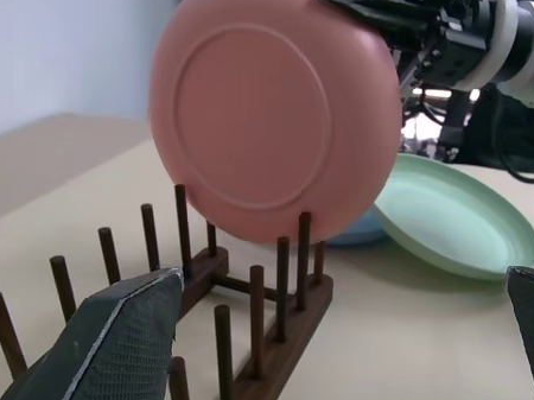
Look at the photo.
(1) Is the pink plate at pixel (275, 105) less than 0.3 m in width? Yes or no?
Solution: Yes.
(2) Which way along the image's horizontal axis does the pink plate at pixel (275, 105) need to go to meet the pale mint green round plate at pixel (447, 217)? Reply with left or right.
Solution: right
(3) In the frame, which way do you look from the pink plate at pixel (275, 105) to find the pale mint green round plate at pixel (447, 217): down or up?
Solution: down
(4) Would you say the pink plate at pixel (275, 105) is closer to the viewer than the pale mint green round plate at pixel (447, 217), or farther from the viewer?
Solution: closer
